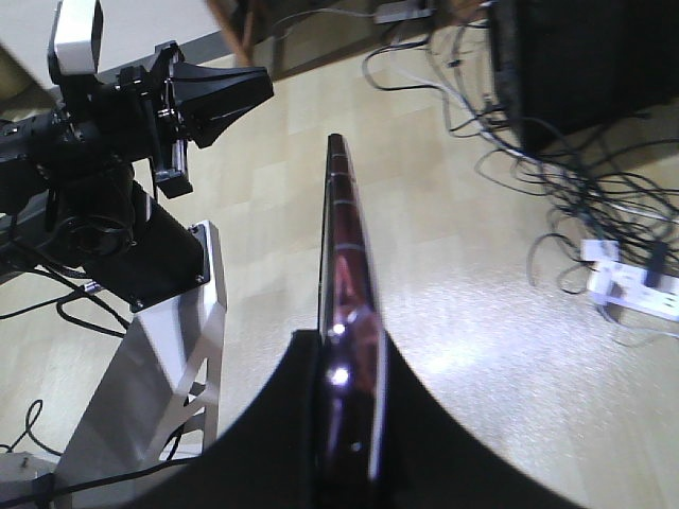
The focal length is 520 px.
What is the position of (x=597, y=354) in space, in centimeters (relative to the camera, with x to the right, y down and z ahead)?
(53.5, 24.8, 111.0)

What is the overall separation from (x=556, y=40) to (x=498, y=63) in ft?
0.832

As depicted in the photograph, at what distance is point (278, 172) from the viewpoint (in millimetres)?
1689

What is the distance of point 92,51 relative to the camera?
1.129 ft

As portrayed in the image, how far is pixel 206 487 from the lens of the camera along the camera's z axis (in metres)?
0.063

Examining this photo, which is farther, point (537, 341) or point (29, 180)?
point (537, 341)

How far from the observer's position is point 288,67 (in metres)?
2.023

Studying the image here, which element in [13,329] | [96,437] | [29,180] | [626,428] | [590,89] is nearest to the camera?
[29,180]

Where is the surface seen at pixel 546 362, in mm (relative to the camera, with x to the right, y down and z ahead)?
(438, 269, 1130)

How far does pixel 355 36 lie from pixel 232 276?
1.084 metres

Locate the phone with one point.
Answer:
(340, 234)

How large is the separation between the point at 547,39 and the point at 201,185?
112.8cm

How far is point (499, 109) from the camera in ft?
5.061

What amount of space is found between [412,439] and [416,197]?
1439 mm

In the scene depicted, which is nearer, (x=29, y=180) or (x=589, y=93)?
(x=29, y=180)

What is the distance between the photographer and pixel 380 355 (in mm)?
90

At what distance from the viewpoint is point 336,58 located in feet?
6.461

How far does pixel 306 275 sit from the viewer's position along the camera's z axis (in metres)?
1.422
